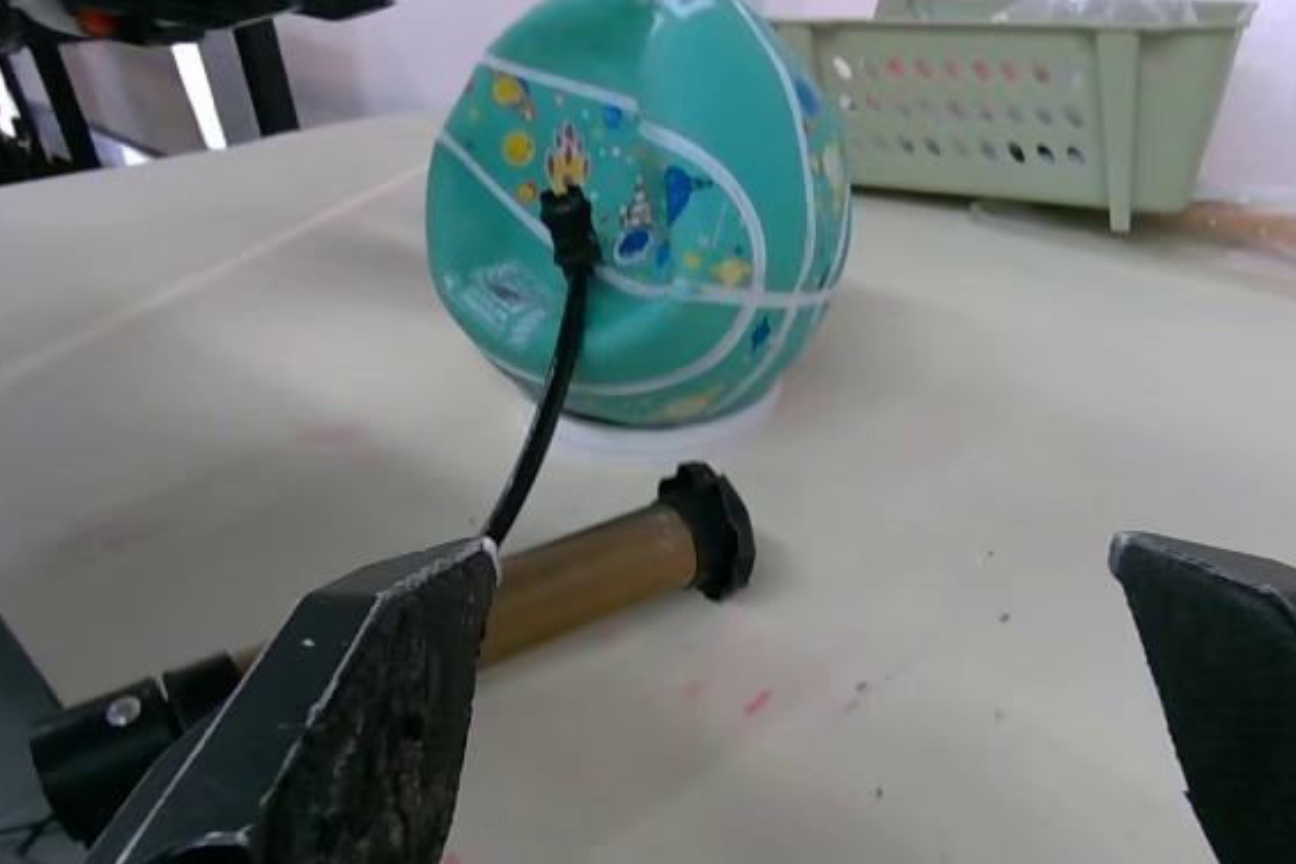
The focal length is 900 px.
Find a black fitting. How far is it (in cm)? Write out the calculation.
Pixel: (706, 502)
Opposite edges: (686, 466), (738, 589)
Apparent size = √((738 - 686)² + (589 - 466)²) = 134 px
Real size ≈ 4.2 cm
Distance from the camera = focal length · real size / apparent size = 900 · 4.2 / 134 = 28.2 cm
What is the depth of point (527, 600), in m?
0.25
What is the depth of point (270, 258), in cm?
55.6
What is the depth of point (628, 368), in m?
0.31
